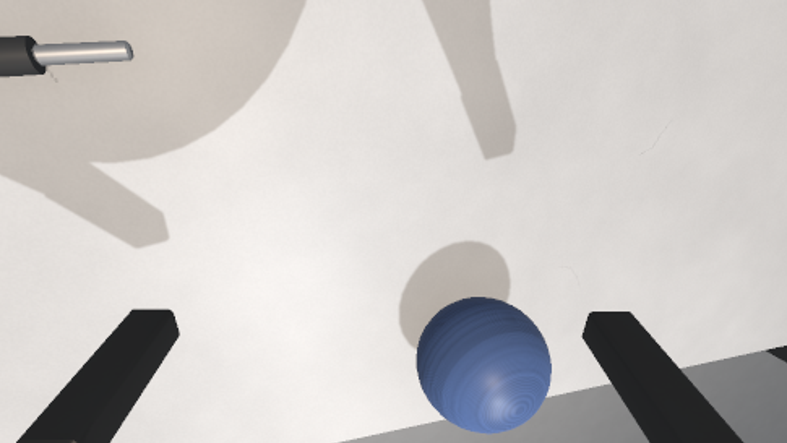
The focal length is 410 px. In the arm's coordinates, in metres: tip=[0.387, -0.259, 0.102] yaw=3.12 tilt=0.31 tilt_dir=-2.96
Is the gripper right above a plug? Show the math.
Plug: pixel (10, 55)
Spot straight below the gripper: (342, 250)
Offset right in the image: about -0.067 m
Offset up in the image: about 0.055 m
Image right, in the arm's axes = (cos(yaw), sin(yaw)) = (cos(3.12), sin(3.12)) = (-1.000, 0.022)
Image up, in the arm's axes = (-sin(yaw), cos(yaw)) = (-0.022, -1.000)
Move = offset right * image right + offset up * image up = -0.067 * (-1.000, 0.022) + 0.055 * (-0.022, -1.000) = (0.066, -0.056) m
New position = tip + move = (0.387, -0.259) + (0.066, -0.056) = (0.453, -0.315) m
Distance to move = sqrt(0.066^2 + (-0.056)^2) = 0.087 m
Lined up (within 0.02 m)? 0.087 >= 0.02, so no
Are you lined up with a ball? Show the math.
Ball: pixel (484, 365)
Spot straight below the gripper: (342, 250)
Offset right in the image: about 0.032 m
Offset up in the image: about -0.024 m
Image right, in the arm's axes = (cos(yaw), sin(yaw)) = (cos(3.12), sin(3.12)) = (-1.000, 0.022)
Image up, in the arm's axes = (-sin(yaw), cos(yaw)) = (-0.022, -1.000)
Move = offset right * image right + offset up * image up = 0.032 * (-1.000, 0.022) + (-0.024) * (-0.022, -1.000) = (-0.031, 0.025) m
New position = tip + move = (0.387, -0.259) + (-0.031, 0.025) = (0.356, -0.234) m
Distance to move = sqrt((-0.031)^2 + 0.025^2) = 0.040 m
Lined up (within 0.02 m)? 0.040 >= 0.02, so no
